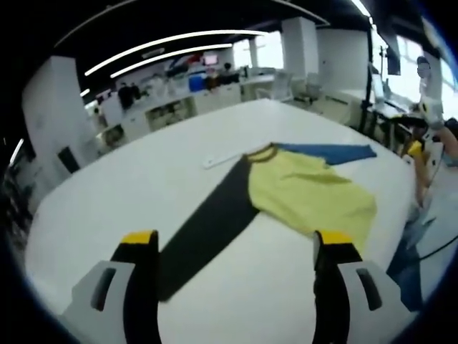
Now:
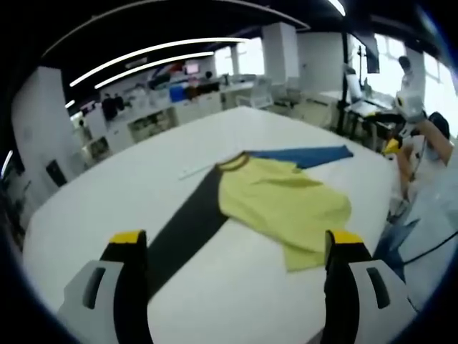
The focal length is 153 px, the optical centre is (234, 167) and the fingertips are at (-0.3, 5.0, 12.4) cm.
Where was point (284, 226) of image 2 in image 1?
[316, 223]
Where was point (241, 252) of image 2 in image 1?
[273, 248]
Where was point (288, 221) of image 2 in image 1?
[320, 217]
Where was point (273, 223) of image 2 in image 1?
[306, 219]
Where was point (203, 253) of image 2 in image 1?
[232, 247]
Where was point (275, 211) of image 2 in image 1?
[307, 207]
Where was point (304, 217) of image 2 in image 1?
[335, 214]
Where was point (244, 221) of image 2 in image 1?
[276, 215]
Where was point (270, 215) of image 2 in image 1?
[302, 210]
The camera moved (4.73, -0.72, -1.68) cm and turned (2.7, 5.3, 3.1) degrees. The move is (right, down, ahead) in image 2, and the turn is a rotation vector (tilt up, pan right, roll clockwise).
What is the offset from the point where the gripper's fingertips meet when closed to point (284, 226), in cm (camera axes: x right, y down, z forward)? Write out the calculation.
Same point in image 1: (316, 223)
Lens distortion: too large to triangulate
Depth ≈ 30.5 cm
Right of the camera ≈ 10.9 cm
Down from the camera ≈ 13.0 cm
Offset = (right, down, depth) − fingertips = (10.9, 13.0, 30.5) − (-0.3, 5.0, 12.4) = (11.2, 8.0, 18.1) cm
If I closed now, would that point be between the fingertips? no
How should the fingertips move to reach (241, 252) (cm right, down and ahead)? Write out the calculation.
Same point in image 1: (273, 248)
Lens distortion: too large to triangulate
Depth ≈ 27.7 cm
Right of the camera ≈ 1.4 cm
Down from the camera ≈ 17.3 cm
Offset = (right, down, depth) − fingertips = (1.4, 17.3, 27.7) − (-0.3, 5.0, 12.4) = (1.7, 12.3, 15.3) cm
If I closed now, would that point be between the fingertips? no
